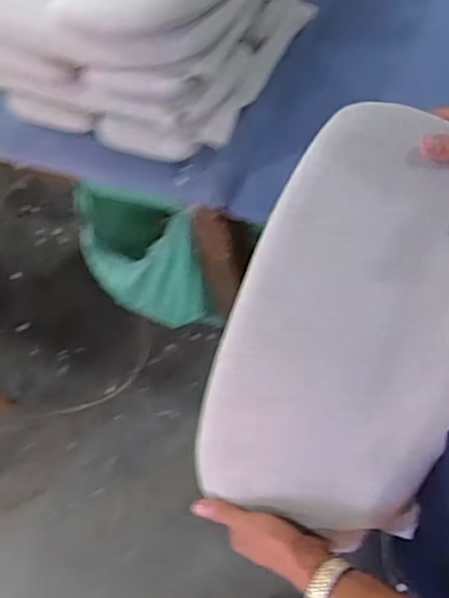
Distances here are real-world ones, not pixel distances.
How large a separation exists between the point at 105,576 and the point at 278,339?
1169mm

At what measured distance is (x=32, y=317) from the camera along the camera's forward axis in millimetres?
1779

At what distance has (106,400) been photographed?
1642 millimetres

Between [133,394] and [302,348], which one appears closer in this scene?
[302,348]

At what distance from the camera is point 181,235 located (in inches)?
44.12

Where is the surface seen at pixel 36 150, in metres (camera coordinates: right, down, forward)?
(-0.339, -0.268, 1.063)

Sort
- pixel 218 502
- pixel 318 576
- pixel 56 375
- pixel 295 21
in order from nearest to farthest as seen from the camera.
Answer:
pixel 318 576 → pixel 218 502 → pixel 295 21 → pixel 56 375

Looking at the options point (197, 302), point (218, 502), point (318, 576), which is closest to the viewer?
point (318, 576)

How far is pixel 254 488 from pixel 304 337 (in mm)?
168

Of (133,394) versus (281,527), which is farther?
(133,394)

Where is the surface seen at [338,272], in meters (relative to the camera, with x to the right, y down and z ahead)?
(0.104, -0.024, 0.521)

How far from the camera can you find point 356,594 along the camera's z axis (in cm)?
48.9

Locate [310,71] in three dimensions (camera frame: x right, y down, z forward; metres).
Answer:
(0.154, -0.406, 1.050)

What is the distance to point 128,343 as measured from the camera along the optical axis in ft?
5.809

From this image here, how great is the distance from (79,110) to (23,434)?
39.57 inches

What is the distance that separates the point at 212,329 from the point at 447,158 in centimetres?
118.5

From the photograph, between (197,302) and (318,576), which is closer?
(318,576)

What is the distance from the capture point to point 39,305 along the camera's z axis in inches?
70.39

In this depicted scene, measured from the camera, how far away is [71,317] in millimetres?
1795

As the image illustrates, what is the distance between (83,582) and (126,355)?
64.1 centimetres

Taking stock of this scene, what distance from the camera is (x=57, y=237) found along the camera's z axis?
6.584 feet

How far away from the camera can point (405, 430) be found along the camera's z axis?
520mm

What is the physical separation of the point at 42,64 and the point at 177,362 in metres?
0.965
